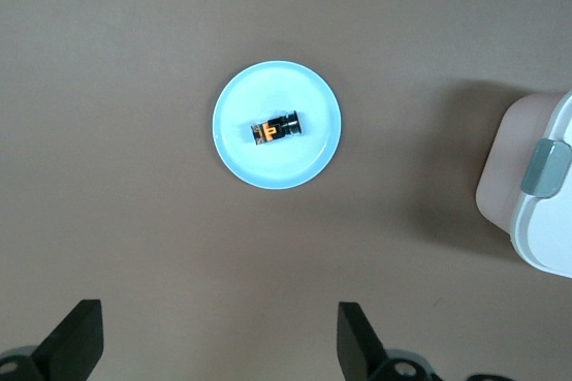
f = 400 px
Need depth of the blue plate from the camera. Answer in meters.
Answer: Close to 0.580 m.
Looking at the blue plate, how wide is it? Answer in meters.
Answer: 0.184 m
